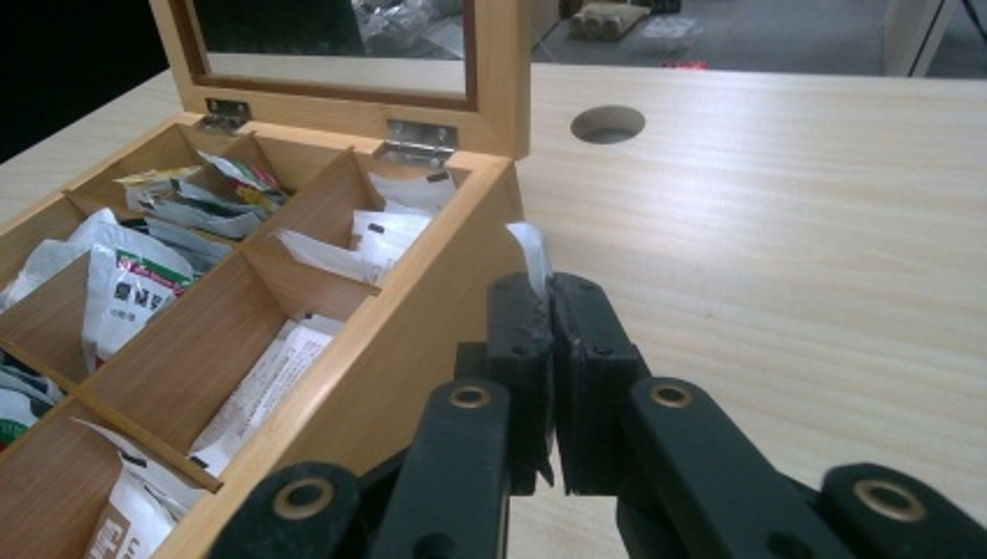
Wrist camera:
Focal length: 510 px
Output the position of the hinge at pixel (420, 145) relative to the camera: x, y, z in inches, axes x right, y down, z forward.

(-1.3, -2.3, 8.8)

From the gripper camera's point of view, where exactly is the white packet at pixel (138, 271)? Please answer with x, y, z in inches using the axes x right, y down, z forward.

(-5.7, -0.1, 8.1)

